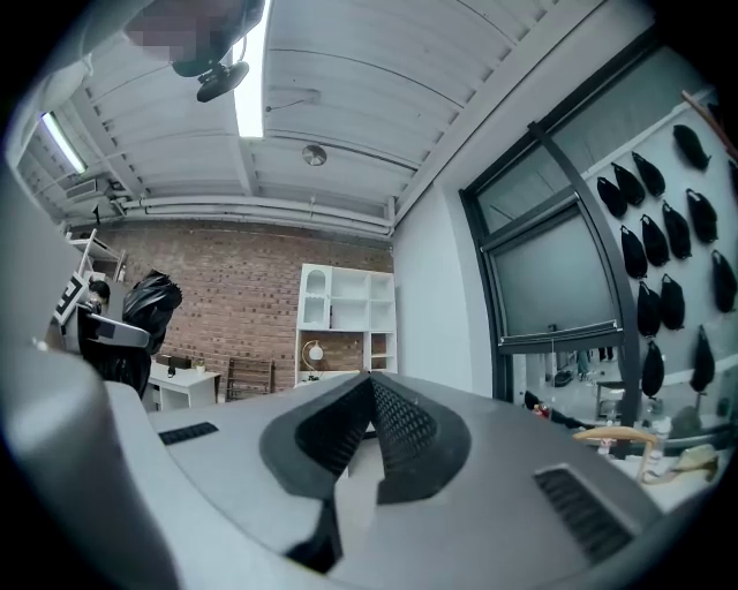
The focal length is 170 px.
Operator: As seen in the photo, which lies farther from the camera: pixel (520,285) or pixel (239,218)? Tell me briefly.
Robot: That would be pixel (239,218).
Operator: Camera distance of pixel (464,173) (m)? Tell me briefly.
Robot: Approximately 1.17 m.
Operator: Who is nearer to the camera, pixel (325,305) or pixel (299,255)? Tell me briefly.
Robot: Pixel (325,305) is the nearer one.
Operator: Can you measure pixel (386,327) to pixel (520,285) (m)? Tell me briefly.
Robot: 1.34 m or so.
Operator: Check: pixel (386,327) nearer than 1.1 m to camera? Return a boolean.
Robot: False
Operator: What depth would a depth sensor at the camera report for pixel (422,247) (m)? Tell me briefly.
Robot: 1.60 m or so.
